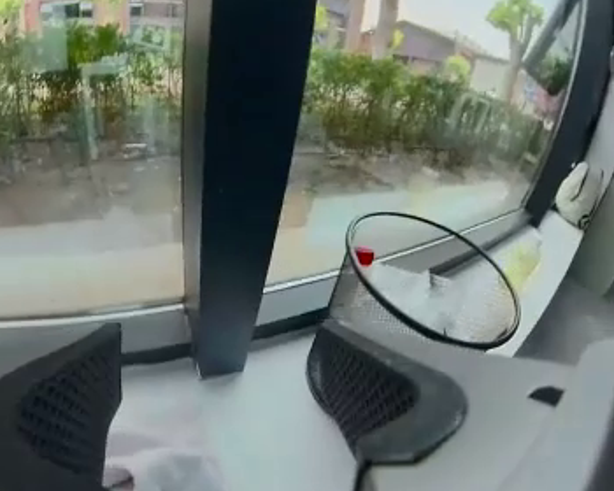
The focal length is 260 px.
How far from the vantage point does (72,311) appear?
273 millimetres

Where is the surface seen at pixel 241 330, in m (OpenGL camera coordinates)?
(-0.072, -0.101, -0.302)

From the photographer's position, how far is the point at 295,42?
141mm

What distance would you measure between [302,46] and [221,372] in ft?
1.253

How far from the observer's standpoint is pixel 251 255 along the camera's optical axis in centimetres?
23.7

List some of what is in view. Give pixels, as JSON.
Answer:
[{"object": "bin", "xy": [423, 281]}]

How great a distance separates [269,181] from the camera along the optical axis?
197 millimetres

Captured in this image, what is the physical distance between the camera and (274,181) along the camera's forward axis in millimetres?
199

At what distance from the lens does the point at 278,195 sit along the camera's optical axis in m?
0.209

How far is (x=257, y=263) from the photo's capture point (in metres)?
0.246

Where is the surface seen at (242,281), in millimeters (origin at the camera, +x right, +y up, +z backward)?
(-60, -36, -253)

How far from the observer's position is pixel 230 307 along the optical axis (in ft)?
0.885

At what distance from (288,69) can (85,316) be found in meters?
0.381
